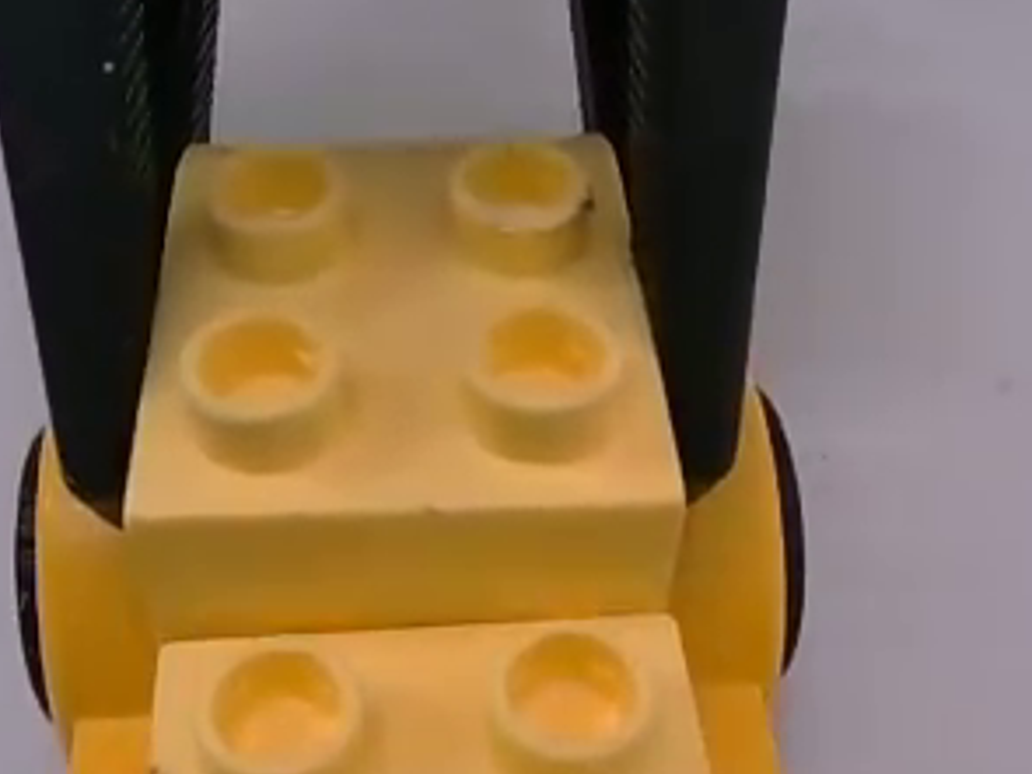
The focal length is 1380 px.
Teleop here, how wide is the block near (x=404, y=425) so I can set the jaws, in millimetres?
33

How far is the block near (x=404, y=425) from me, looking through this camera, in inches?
3.3

